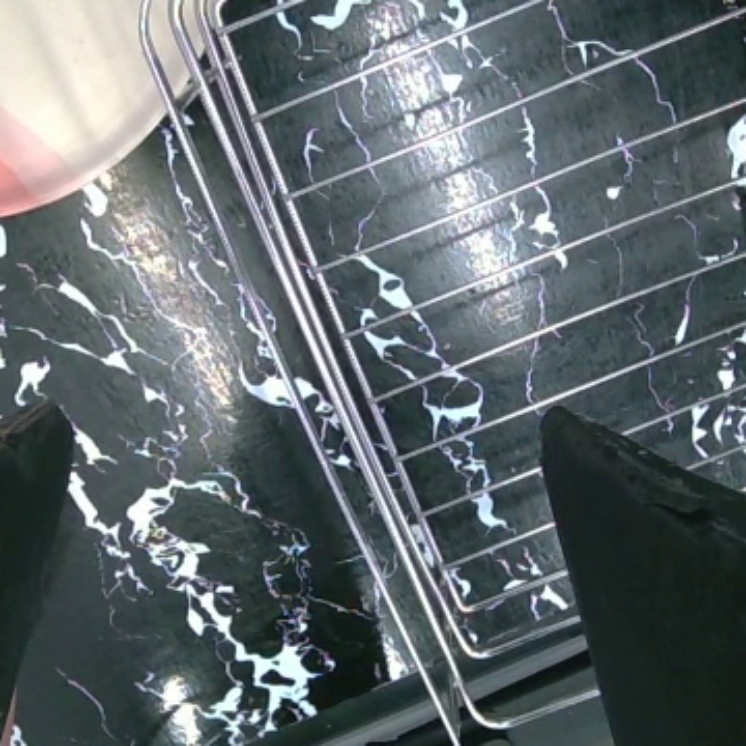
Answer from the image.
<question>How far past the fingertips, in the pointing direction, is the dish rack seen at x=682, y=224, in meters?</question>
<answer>The remaining forward travel before the fingers are even with the dish rack seen at x=682, y=224 is 0.166 meters.</answer>
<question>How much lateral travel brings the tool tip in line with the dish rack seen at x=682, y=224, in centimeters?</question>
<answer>With respect to the gripper tips, the lateral displacement of the dish rack seen at x=682, y=224 is 15.3 centimeters to the right.</answer>
